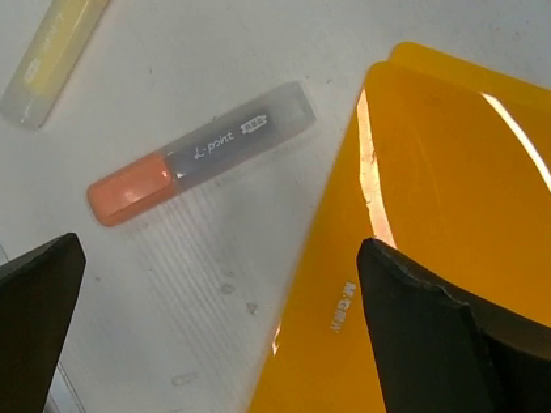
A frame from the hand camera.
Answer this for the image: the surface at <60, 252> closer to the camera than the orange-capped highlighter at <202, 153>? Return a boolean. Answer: true
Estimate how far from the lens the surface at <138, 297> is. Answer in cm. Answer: 26.1 centimeters
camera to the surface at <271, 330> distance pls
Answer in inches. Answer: 10.1 inches
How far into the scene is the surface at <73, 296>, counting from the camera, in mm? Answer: 141 millimeters
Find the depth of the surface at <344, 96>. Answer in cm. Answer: 24.8 centimeters
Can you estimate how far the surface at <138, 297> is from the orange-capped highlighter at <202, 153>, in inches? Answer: 3.2 inches
